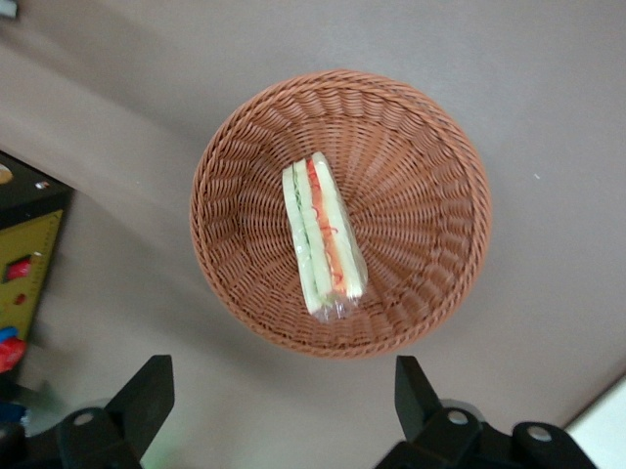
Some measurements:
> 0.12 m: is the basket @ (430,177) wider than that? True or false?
true
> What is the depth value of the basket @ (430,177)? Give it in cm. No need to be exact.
39
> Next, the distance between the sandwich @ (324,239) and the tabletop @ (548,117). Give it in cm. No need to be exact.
25
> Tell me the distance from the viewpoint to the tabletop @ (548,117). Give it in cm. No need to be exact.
37
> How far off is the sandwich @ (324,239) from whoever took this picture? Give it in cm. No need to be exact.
33
